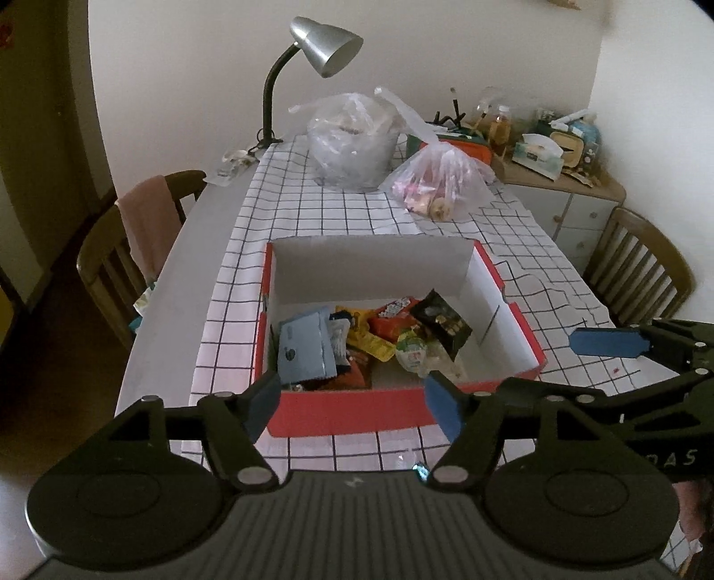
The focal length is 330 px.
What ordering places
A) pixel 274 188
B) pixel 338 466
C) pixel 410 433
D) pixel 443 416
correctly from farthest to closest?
pixel 274 188, pixel 410 433, pixel 338 466, pixel 443 416

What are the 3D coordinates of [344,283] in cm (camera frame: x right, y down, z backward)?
(-1.3, -2.0, -46.4)

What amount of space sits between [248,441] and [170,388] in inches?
14.29

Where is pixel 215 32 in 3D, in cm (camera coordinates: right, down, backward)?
(-41.7, -80.0, -70.7)

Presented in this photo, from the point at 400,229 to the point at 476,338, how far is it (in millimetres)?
271

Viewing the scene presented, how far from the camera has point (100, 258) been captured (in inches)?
22.86

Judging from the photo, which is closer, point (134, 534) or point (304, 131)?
point (134, 534)

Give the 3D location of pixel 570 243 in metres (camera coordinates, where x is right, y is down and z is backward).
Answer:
(0.806, -0.199, -1.040)

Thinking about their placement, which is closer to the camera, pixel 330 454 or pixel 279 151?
pixel 330 454

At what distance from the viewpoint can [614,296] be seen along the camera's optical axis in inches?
38.88

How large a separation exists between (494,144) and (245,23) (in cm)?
85.2

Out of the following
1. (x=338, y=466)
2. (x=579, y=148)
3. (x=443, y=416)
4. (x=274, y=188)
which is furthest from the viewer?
(x=579, y=148)

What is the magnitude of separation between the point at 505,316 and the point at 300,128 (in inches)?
34.99

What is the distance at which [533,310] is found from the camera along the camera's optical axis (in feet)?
1.639

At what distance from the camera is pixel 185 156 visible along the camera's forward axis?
3.185 ft

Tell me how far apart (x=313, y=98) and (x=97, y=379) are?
1498 mm

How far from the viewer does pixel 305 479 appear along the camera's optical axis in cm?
5.8

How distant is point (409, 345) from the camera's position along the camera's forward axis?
1.208ft

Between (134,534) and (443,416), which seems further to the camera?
(443,416)

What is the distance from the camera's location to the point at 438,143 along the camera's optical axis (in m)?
0.605

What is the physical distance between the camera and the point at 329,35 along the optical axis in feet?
1.910

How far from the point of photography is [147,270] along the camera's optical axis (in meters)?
0.764

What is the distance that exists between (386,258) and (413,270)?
0.149 feet
